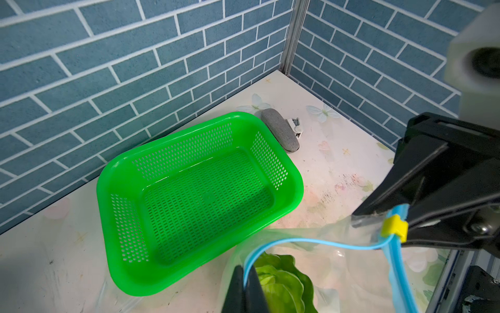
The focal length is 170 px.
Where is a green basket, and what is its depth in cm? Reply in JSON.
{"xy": [198, 188], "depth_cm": 43.8}
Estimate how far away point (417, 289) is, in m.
0.372
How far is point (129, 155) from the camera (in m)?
0.363
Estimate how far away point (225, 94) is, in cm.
59.3
